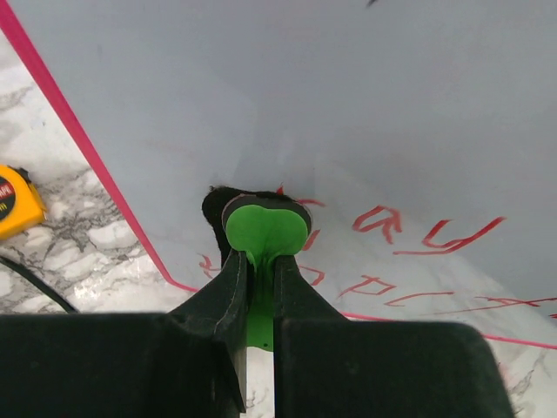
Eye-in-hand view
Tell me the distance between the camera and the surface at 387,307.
Roughly 0.238 meters.
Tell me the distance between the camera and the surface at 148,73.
Roughly 0.105 meters.
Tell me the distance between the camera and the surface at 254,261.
Roughly 0.131 meters.
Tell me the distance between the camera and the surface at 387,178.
Roughly 0.122 meters.
